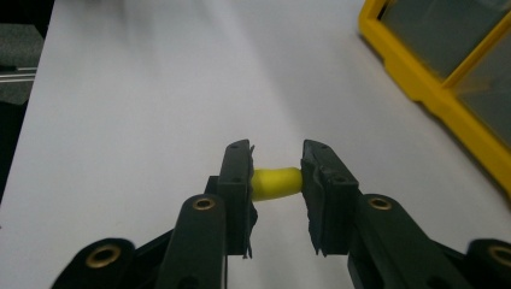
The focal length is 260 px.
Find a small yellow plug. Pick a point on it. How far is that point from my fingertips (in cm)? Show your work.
Where the fingertips would meet: pixel (275, 159), depth ≈ 11.2 cm
Small yellow plug: pixel (276, 183), depth ≈ 10.0 cm
Ahead = object depth - fingertip depth = 10.0 - 11.2 = -1.2 cm
Right of the fingertips ≈ -0.1 cm
Down from the fingertips ≈ 0.8 cm
Total distance = √(ahead² + right² + down²) = √((-1.2)² + (-0.1)² + 0.8²) = 1.4 cm
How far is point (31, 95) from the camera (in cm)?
19.3
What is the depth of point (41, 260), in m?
0.133
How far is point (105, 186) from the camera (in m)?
0.162
